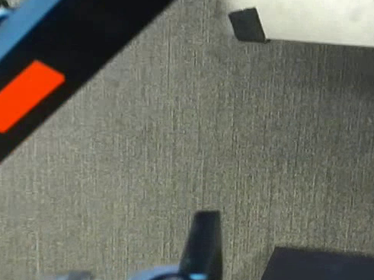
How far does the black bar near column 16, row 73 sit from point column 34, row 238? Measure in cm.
It's about 139.5 cm.
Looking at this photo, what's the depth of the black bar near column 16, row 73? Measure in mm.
Around 234 mm.
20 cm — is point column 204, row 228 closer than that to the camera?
yes
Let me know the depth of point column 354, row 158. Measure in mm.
It's roughly 1241 mm from the lens.
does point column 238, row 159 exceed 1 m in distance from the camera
yes
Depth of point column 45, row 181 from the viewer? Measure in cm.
Close to 151.7 cm.
